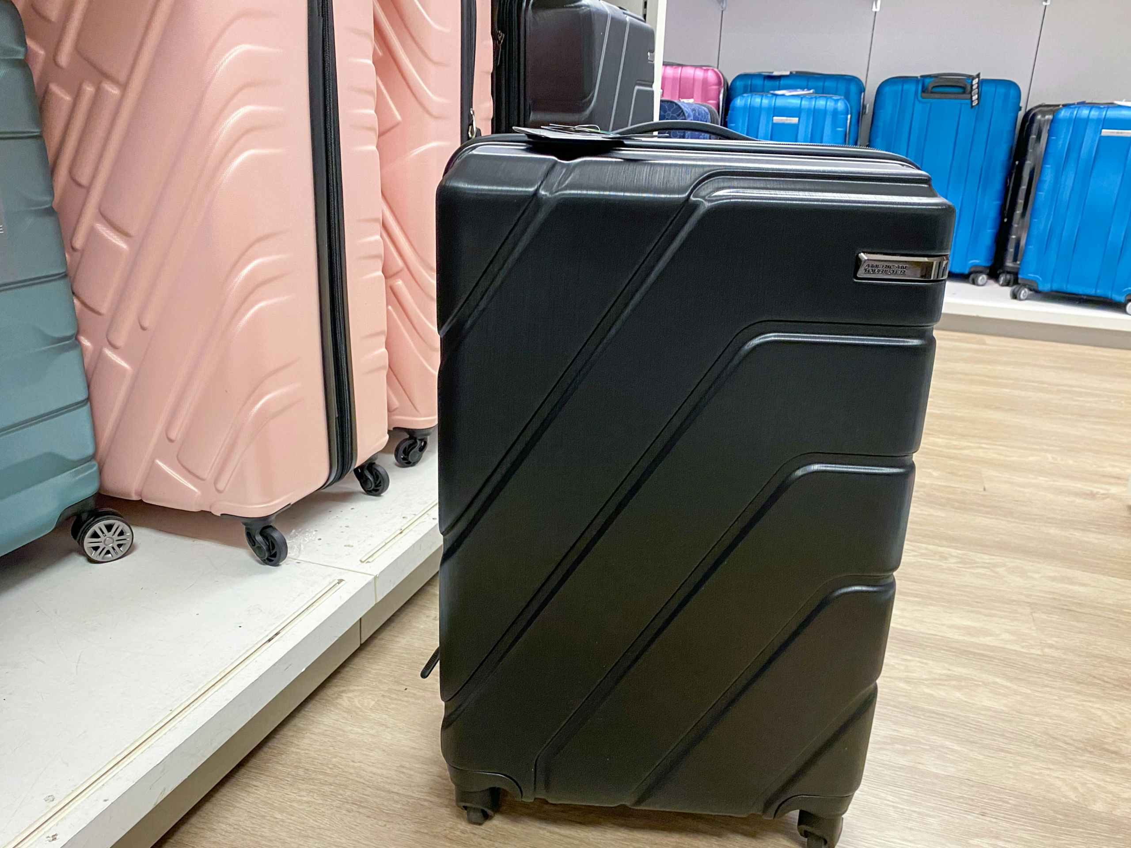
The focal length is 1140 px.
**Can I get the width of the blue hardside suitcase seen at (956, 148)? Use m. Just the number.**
0.42

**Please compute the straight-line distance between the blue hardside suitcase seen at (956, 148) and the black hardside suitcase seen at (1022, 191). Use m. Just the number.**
0.23

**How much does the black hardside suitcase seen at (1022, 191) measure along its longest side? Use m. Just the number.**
0.54

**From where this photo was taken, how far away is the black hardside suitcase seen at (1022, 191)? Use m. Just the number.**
3.30

